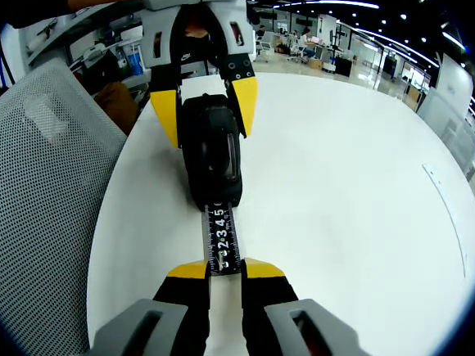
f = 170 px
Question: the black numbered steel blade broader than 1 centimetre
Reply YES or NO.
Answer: YES.

